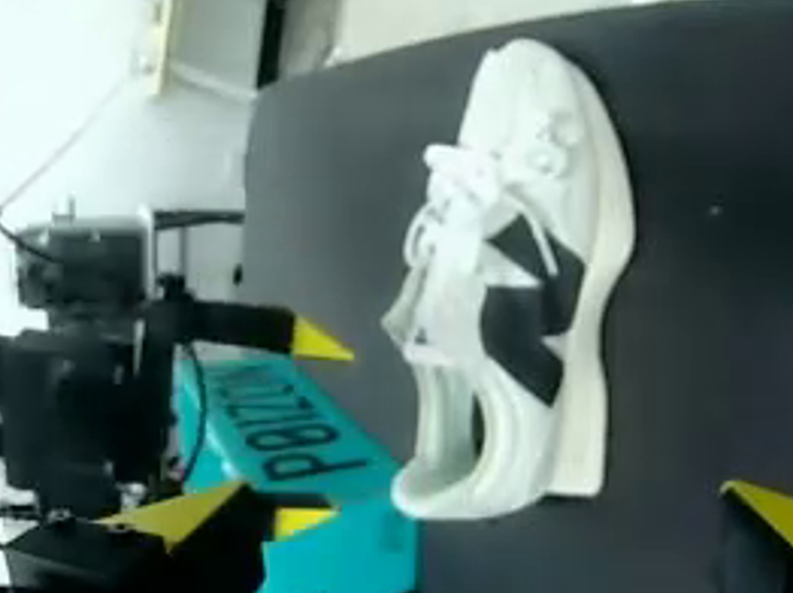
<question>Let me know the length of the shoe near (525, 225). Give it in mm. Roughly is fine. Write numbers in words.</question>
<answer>two hundred seventy-nine millimetres</answer>
